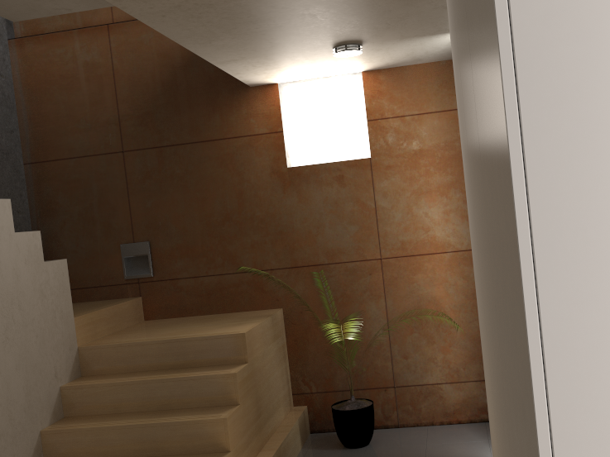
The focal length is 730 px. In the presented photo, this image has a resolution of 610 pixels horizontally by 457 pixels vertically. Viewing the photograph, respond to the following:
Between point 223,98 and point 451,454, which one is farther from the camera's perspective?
point 223,98

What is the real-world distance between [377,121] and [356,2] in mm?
1739

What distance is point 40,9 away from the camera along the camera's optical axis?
13.3ft

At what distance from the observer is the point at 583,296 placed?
1.08 metres

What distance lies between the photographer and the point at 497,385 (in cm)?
226

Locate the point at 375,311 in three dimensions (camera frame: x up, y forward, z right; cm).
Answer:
(-59, 516, 50)

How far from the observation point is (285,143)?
5256 mm

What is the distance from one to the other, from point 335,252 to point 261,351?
0.98 metres

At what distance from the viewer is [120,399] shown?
13.8 feet

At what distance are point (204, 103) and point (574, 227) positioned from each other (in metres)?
4.50

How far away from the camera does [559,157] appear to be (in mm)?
1081

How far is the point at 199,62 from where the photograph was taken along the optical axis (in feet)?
17.5

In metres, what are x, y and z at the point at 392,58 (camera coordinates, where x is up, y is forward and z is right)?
(1.11, 4.77, 0.57)

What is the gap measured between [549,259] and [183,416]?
3187 millimetres

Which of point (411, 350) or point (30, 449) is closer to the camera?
point (30, 449)

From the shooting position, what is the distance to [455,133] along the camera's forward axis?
5013 millimetres

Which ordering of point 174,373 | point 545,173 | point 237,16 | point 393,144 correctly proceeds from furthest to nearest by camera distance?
point 393,144 > point 174,373 > point 237,16 > point 545,173

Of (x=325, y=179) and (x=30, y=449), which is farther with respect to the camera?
(x=325, y=179)

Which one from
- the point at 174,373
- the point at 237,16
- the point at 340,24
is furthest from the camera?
the point at 174,373

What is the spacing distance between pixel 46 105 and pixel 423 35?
115 inches

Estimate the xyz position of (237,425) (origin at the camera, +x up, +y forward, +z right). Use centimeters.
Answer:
(-107, 398, -36)

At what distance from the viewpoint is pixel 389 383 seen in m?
5.16

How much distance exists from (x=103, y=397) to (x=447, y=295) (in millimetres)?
2347
